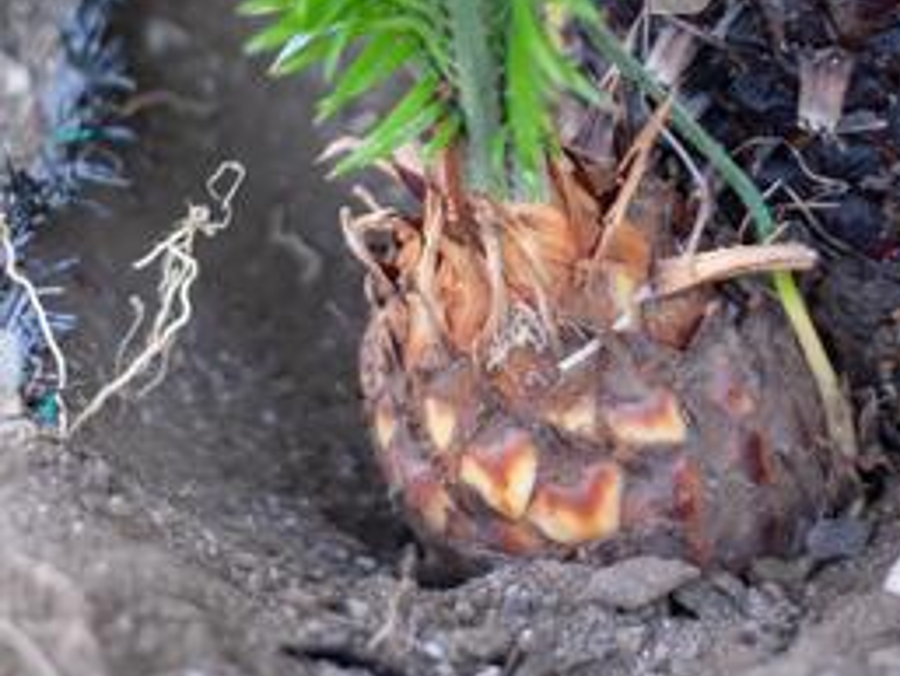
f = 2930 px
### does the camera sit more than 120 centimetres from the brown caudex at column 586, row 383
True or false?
False

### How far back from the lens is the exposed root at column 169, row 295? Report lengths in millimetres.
Approximately 729 millimetres

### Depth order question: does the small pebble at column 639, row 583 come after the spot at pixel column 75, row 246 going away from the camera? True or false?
False

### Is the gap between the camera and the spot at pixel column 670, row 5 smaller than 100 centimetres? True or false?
True

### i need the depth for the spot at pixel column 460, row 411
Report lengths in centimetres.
Approximately 69.7 centimetres

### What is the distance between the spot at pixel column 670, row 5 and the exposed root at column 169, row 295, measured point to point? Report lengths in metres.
Approximately 0.145 metres

